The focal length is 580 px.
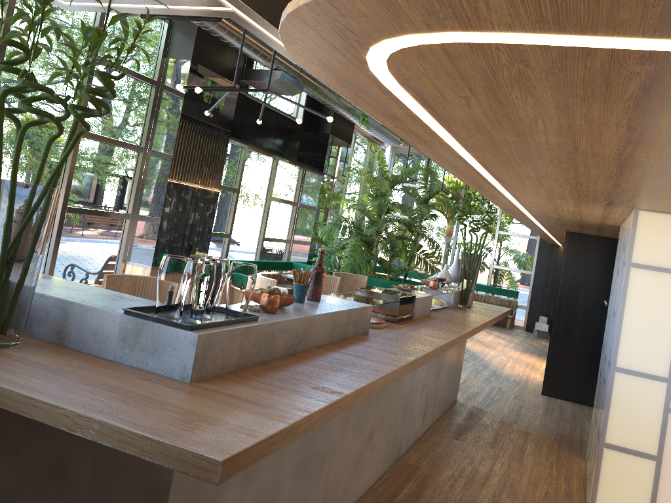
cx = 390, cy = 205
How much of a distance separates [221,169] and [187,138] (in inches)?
32.7

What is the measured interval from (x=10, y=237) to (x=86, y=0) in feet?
3.41

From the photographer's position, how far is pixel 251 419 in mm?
1562

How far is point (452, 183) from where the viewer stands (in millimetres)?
14263

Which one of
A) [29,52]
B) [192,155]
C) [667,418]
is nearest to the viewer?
[29,52]

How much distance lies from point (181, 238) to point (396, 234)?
5188mm

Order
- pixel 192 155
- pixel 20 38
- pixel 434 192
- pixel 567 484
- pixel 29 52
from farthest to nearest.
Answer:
pixel 434 192, pixel 192 155, pixel 567 484, pixel 20 38, pixel 29 52

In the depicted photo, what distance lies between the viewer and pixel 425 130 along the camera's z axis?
2275mm

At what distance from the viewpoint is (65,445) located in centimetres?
191

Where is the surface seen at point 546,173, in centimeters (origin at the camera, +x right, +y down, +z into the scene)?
(76, -15, 283)

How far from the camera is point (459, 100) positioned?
1.72 metres

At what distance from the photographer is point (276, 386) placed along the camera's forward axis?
1901 mm

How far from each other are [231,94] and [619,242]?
5.30m

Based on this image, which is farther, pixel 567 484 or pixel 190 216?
pixel 190 216

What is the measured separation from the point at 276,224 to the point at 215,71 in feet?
11.5

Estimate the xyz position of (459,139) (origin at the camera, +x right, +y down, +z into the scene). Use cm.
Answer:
(27, -26, 233)

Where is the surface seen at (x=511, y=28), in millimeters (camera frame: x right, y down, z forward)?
(230, -338, 1113)

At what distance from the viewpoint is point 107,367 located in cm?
180

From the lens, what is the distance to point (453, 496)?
3.78m

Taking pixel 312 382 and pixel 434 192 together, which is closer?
pixel 312 382

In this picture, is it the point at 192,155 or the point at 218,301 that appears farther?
the point at 192,155

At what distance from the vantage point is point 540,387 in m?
7.51

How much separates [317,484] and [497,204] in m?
2.92
